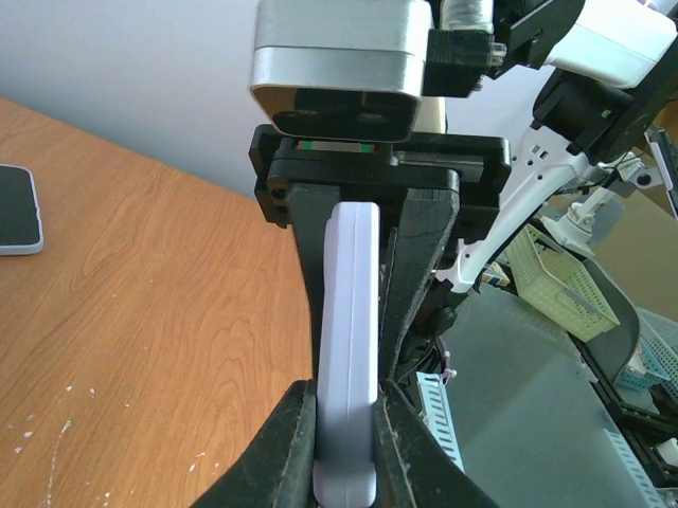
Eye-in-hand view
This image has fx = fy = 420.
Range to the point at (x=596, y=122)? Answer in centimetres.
Approximately 39.3 cm.
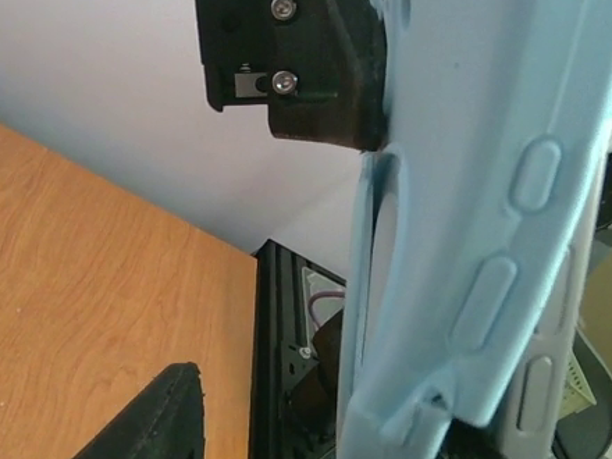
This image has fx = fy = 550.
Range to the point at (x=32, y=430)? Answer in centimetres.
Approximately 42.4 cm.
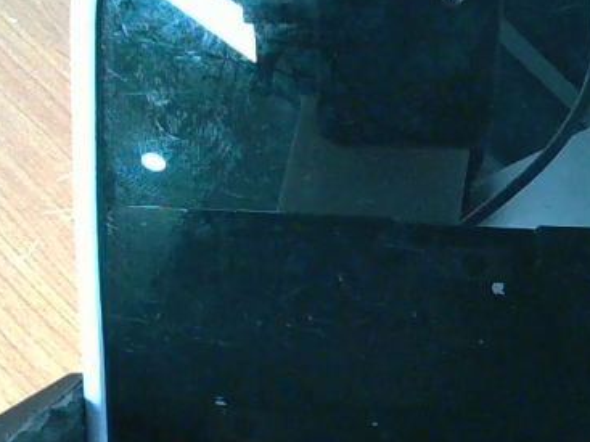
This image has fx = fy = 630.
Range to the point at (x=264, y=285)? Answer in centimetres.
Approximately 8.2 cm.
